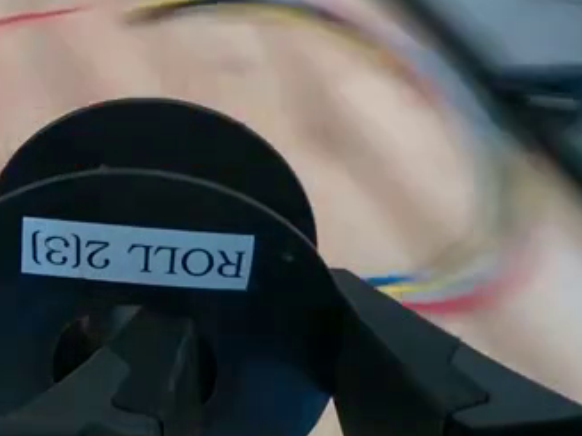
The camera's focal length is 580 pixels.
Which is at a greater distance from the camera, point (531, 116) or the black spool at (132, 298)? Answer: point (531, 116)
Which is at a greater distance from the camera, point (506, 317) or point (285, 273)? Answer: point (506, 317)
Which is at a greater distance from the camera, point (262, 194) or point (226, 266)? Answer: point (262, 194)
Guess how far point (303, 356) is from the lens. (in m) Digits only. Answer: 0.096
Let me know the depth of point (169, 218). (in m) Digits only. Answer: 0.083
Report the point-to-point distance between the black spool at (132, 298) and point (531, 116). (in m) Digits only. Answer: 0.365
